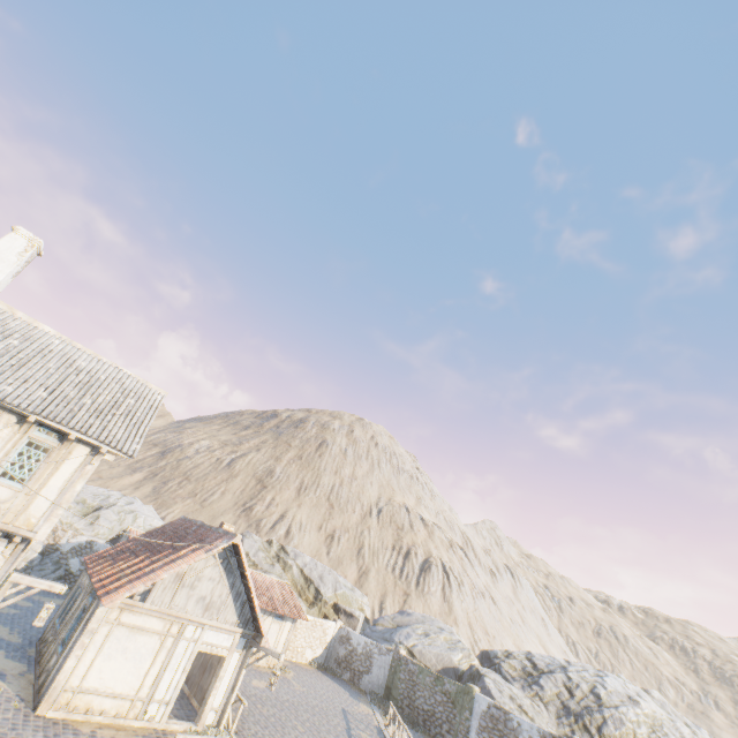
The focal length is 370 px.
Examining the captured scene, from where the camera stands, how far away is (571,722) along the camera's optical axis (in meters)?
23.4

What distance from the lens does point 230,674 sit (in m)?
13.9

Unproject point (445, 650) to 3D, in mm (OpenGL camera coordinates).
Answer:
(5854, -21525, -28172)

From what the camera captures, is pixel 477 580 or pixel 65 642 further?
pixel 477 580

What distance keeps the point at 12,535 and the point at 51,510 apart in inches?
47.9

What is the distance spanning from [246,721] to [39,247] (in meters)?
20.0

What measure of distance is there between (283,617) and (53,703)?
15.7 metres

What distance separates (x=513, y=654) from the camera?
30.9 meters

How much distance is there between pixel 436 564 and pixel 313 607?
108 ft

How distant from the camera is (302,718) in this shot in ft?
57.3

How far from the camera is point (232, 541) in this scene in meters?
14.0

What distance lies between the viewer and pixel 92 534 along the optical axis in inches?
1051

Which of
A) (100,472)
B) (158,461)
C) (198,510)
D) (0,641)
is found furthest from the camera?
(158,461)

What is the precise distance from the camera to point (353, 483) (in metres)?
77.1

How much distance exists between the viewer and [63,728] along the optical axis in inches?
411

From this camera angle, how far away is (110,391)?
45.1 ft

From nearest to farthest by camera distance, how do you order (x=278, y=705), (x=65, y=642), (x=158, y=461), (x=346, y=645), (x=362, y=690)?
(x=65, y=642)
(x=278, y=705)
(x=362, y=690)
(x=346, y=645)
(x=158, y=461)

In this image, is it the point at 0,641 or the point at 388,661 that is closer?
the point at 0,641

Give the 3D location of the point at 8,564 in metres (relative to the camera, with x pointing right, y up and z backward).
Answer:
(-10.58, -5.74, -10.84)

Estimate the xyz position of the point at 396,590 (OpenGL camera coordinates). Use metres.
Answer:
(3.83, -31.39, -52.19)

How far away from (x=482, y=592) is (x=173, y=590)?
6343 centimetres

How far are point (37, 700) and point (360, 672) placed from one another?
2296cm

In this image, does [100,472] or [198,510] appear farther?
[100,472]
